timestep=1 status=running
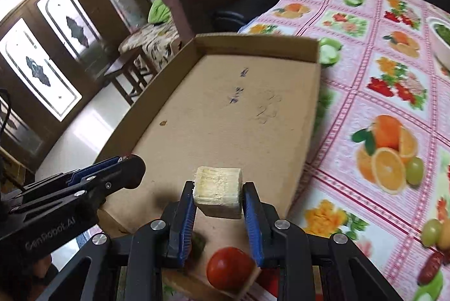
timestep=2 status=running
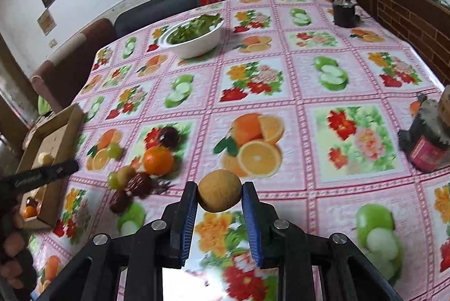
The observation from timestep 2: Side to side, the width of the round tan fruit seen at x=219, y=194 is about 26 mm.
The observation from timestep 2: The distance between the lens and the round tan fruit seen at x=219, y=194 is 110 mm.
